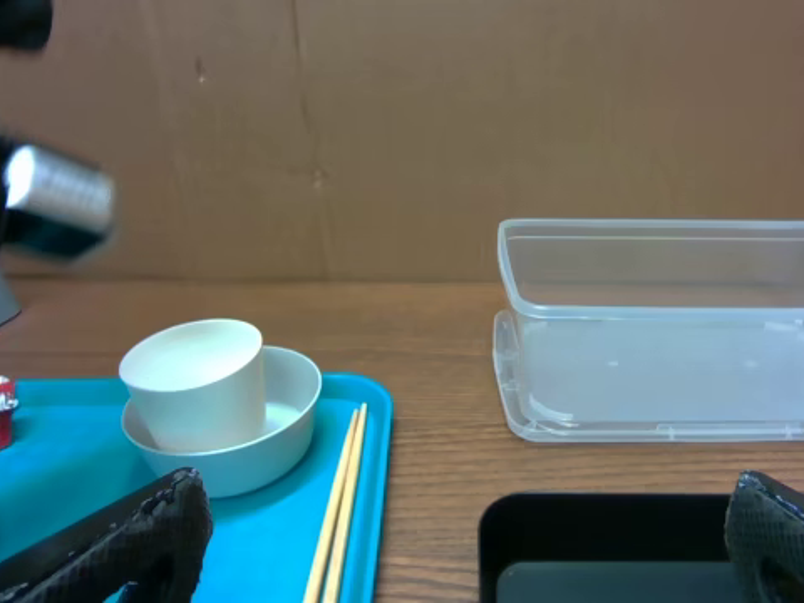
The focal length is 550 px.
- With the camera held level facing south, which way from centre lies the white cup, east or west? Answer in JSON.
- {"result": "east"}
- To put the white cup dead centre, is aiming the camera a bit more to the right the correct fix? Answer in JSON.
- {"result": "no"}
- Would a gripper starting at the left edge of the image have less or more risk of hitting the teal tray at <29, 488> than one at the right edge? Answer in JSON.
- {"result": "more"}
